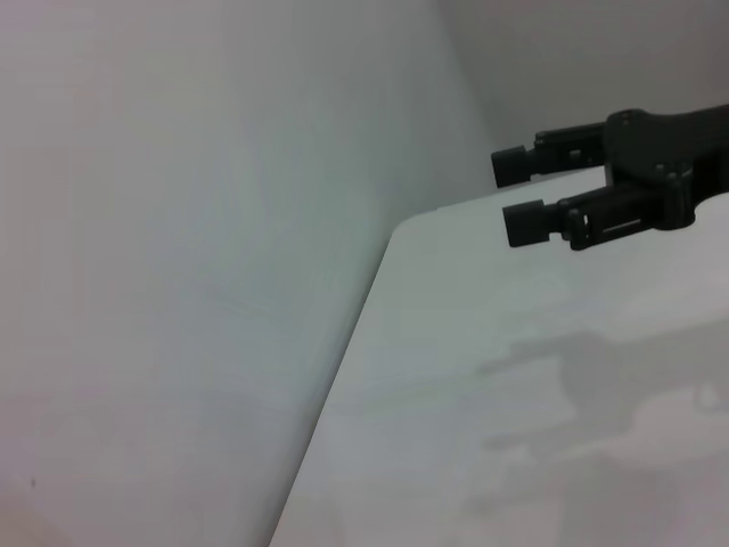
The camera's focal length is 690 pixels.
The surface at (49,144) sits 301 millimetres from the camera.
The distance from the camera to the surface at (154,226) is 348 millimetres.
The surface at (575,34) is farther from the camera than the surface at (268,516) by 339 millimetres.
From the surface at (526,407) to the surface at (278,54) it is 282 millimetres.
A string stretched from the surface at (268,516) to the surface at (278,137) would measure 238 millimetres.
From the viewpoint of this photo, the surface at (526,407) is 379 millimetres away.
